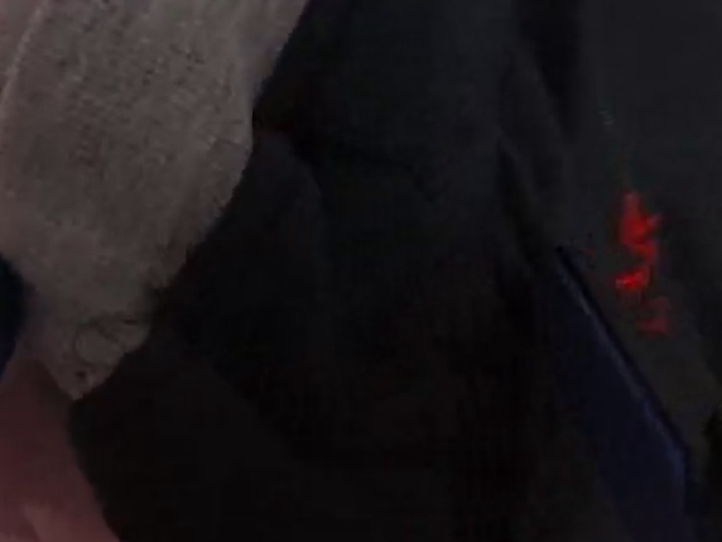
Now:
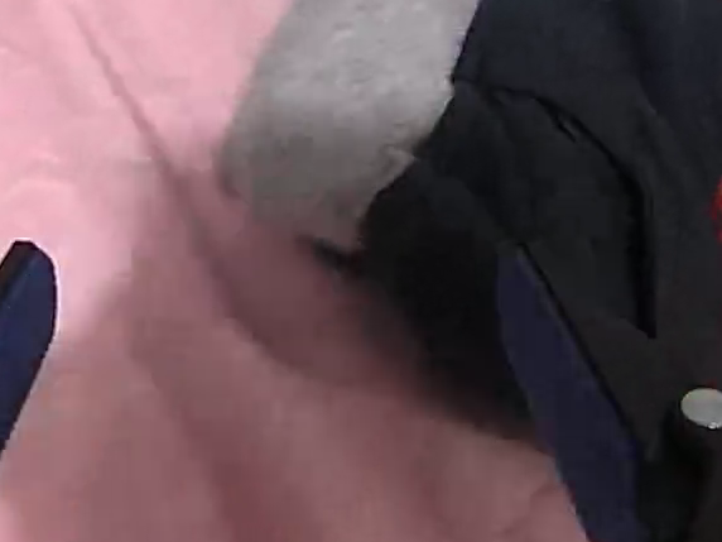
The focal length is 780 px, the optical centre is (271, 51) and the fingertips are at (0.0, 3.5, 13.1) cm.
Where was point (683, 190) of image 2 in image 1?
[584, 200]
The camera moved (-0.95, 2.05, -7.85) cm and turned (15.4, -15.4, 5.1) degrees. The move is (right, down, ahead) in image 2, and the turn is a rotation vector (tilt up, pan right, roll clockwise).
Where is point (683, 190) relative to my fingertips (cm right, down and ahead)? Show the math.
Match in image 1: (584, 200)
Lens distortion: too large to triangulate
Estimated depth ≈ 18.0 cm
Right of the camera ≈ 10.7 cm
Down from the camera ≈ 3.6 cm
Offset = (right, down, depth) − fingertips = (10.7, 3.6, 18.0) − (0.0, 3.5, 13.1) = (10.7, 0.1, 4.9) cm
Between the fingers? no
